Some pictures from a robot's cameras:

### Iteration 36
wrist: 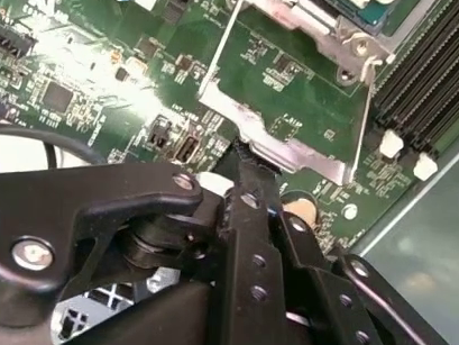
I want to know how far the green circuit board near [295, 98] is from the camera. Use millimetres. That's 196 mm.
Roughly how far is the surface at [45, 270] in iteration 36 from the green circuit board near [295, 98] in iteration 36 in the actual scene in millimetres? About 149 mm, straight-line.
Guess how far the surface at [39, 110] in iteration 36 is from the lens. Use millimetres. 193 mm, roughly.

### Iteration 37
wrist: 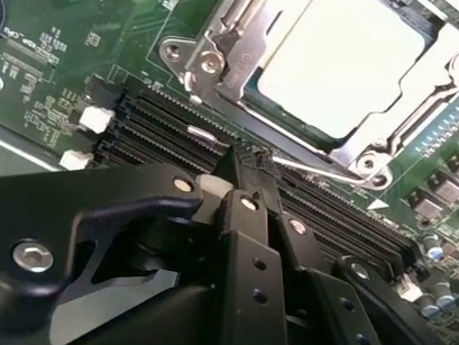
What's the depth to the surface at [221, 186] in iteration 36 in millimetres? Estimated at 137 mm.
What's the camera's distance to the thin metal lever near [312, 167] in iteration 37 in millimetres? 176 mm, roughly.
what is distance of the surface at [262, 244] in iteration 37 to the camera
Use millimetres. Somewhere near 99 mm.
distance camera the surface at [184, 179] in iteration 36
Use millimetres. About 118 mm from the camera.
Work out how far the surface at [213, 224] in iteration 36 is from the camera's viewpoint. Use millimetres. Maybe 120 mm.
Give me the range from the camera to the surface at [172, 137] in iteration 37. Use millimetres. Looks like 170 mm.
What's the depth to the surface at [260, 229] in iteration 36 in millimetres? I'd estimate 113 mm.
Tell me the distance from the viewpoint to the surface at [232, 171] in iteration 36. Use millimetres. The camera is 149 mm from the surface at [232, 171] in iteration 36.
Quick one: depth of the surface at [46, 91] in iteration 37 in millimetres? The surface at [46, 91] in iteration 37 sits about 165 mm away.
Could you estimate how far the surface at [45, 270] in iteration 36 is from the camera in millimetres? Somewhere near 66 mm.
